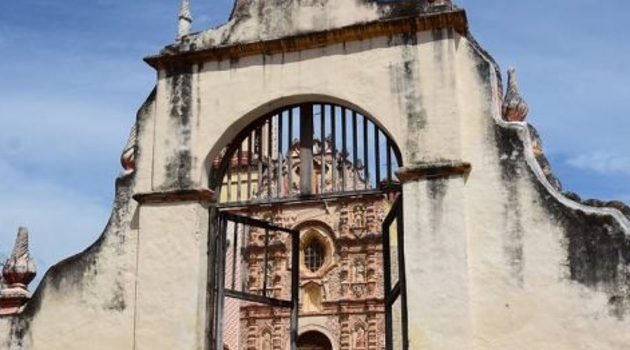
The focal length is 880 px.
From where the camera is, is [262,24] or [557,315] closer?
[557,315]

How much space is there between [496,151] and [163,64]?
14.0 feet

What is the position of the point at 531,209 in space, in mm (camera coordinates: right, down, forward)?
(2248, 354, 9077)

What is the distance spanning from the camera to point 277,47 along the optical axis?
1039cm

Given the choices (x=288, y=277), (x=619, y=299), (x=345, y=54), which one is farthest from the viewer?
(x=288, y=277)

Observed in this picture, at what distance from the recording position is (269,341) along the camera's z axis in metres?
28.3

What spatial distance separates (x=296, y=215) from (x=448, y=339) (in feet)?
65.9

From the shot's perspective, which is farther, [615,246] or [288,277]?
[288,277]

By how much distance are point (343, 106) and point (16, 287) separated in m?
4.83

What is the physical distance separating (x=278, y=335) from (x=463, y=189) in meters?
19.8

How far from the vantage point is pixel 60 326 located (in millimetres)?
10650

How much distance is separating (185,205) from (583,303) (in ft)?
15.0

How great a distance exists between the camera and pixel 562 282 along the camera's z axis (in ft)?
28.8

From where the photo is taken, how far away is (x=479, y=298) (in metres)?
9.05

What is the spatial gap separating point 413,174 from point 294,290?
8.54 feet

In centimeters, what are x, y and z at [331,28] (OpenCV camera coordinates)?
(19, -169, 1015)

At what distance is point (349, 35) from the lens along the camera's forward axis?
10.1 meters

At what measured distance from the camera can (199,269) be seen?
10.0 metres

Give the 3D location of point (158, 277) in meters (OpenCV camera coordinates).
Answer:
(-1.82, 1.19, 10.14)

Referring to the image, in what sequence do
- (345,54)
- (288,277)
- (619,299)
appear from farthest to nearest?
1. (288,277)
2. (345,54)
3. (619,299)

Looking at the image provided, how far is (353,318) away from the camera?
93.2ft

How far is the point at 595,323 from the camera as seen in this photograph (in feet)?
28.1

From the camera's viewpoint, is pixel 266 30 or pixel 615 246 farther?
pixel 266 30
